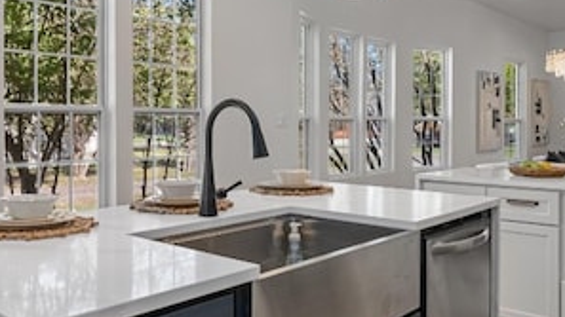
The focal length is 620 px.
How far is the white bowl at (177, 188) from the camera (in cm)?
218.2
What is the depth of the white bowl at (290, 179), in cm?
259.2
